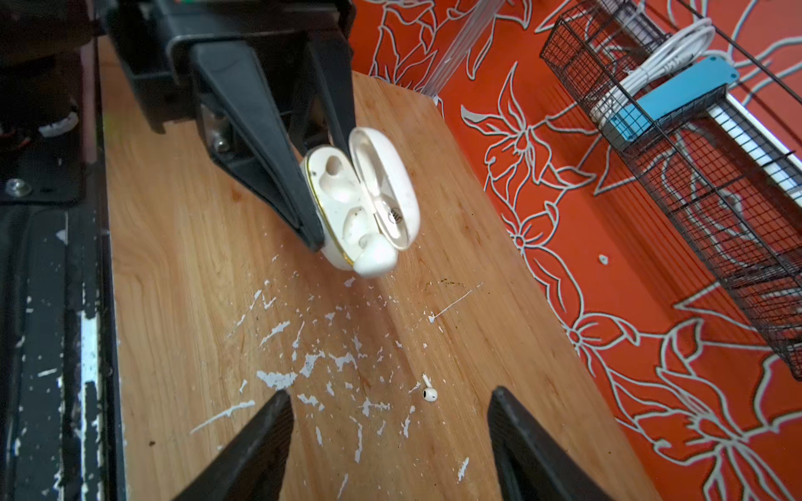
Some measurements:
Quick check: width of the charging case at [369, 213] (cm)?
4.2 centimeters.
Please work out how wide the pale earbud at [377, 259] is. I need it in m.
0.016 meters.
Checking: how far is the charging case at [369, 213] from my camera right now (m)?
0.125 meters.
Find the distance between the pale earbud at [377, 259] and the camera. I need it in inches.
4.6 inches.
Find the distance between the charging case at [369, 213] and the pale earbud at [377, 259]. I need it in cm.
2.1 centimeters.
